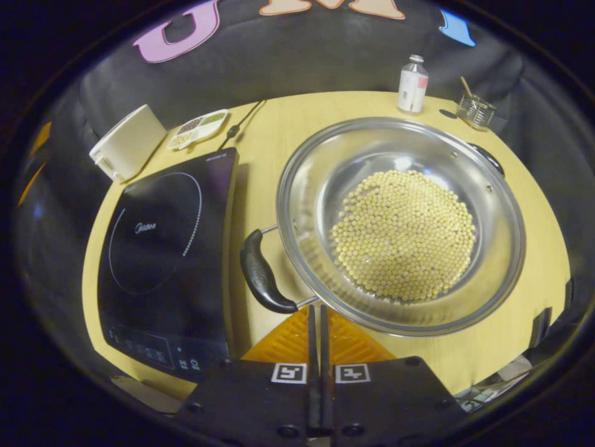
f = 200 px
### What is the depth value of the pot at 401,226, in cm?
21.3

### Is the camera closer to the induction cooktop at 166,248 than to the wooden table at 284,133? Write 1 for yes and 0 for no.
1

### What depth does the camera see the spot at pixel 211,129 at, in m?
0.384

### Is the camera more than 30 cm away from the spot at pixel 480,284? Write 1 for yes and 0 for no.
0

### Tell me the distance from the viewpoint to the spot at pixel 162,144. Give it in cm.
43.7

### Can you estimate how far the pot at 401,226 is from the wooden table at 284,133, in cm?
29.1

